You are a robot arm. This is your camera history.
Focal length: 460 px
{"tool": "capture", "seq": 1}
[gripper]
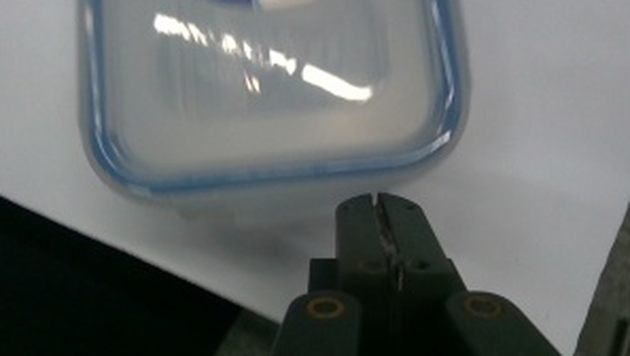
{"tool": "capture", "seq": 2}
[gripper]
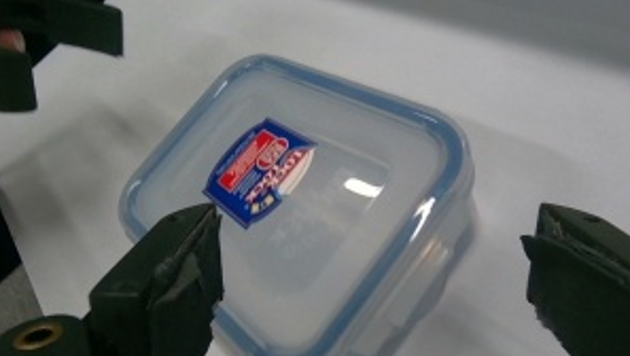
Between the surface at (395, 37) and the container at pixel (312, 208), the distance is 13.9 centimetres.
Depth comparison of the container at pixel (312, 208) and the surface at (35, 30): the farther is the surface at (35, 30).
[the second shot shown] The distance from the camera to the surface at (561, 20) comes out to 19.9 centimetres.
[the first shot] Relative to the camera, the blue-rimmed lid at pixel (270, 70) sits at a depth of 17.7 centimetres.
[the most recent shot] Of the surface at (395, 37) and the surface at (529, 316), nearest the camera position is the surface at (529, 316).
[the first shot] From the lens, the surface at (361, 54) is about 17.6 centimetres away.
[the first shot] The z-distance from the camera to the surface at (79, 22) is 18.2 centimetres.
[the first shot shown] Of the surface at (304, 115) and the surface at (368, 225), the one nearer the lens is the surface at (368, 225).
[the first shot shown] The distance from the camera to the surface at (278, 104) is 17.5 centimetres.
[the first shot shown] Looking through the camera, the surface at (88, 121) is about 17.5 centimetres away.
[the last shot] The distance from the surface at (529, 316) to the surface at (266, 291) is 8.5 centimetres.
